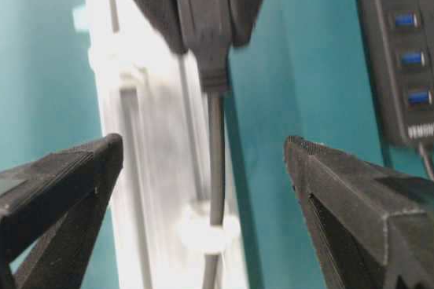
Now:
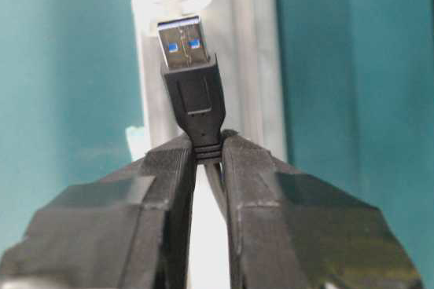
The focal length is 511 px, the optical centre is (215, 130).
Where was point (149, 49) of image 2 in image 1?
[107, 102]
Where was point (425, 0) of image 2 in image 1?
[353, 50]
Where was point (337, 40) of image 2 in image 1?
[278, 88]
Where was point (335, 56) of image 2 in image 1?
[278, 103]
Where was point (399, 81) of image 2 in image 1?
[338, 120]
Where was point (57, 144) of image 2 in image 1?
hidden
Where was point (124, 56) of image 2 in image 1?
[91, 113]
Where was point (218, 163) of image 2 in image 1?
moved
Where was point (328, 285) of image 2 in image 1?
moved
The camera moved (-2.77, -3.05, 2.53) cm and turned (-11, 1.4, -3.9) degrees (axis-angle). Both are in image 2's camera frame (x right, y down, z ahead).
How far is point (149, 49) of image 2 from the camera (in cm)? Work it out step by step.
Same point in image 1: (107, 102)
Lens distortion: small
Without the rotation = (107, 102) rotated by (11, -1.4, 3.9) degrees = (96, -7)
Parallax in y = -7 - 49 = -56 px
Pixels from centre = -7 - 130 = -137 px
Depth = (focal length × move down - pixels from centre × move ahead) / parallax = (511 × (-3.05) - (-137) × 2.53) / (-56) = (-1558.55 - (-346.61)) / (-56) = -1211.94 / (-56) = 21.6 cm
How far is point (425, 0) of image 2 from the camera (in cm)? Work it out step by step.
Same point in image 1: (353, 50)
Lens distortion: small
Without the rotation = (353, 50) rotated by (11, -1.4, 3.9) degrees = (355, -44)
Parallax in x = 355 - 425 = -70 px
Pixels from centre = 355 - 215 = 140 px
Depth = (focal length × move right - pixels from centre × move ahead) / parallax = (511 × (-2.77) - 140 × 2.53) / (-70) = (-1415.47 - 354.2) / (-70) = -1769.67 / (-70) = 25.3 cm
